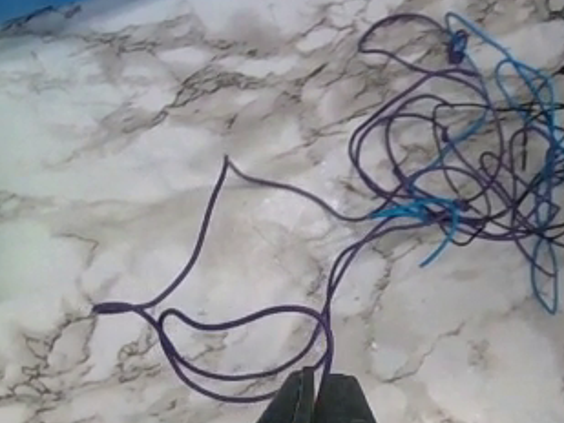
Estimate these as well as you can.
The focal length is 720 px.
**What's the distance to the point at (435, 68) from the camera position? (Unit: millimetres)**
382 mm

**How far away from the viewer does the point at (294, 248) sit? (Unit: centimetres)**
33.6 cm

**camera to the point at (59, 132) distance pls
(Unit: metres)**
0.317 m

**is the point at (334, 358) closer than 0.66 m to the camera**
yep

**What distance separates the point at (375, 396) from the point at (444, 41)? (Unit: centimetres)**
19.2 cm

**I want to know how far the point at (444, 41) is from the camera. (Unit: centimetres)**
38.8 cm

